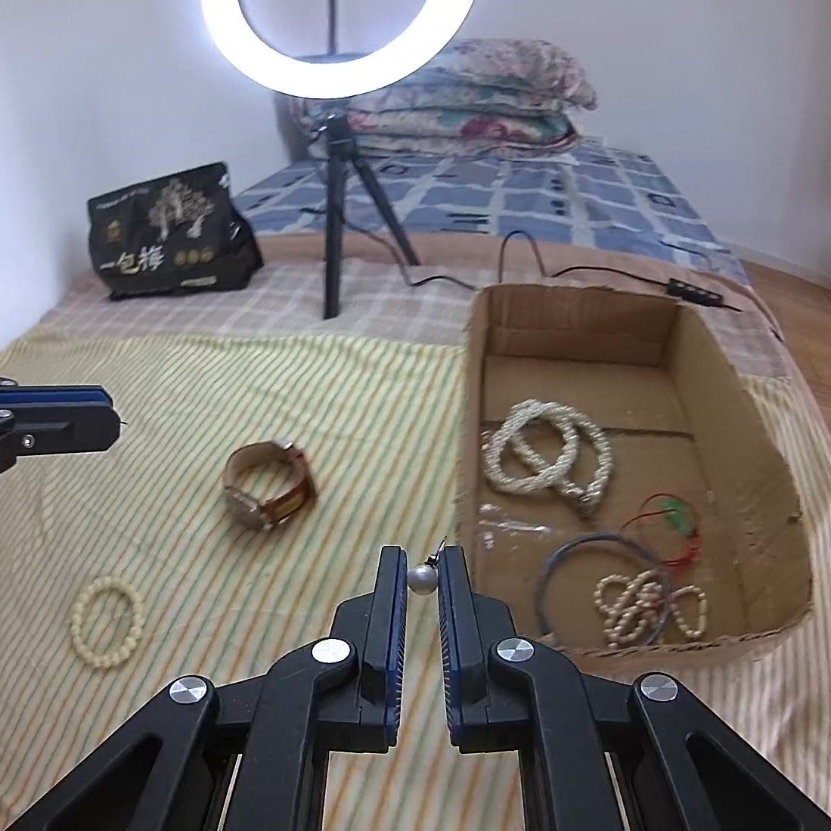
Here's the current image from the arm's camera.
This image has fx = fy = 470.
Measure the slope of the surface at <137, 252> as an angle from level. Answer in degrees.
68°.
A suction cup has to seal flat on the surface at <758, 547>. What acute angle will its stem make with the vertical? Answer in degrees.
78°.
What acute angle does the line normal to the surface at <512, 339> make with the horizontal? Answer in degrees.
16°.
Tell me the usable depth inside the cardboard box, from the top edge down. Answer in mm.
55 mm.
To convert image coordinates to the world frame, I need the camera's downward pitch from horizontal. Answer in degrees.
43°.
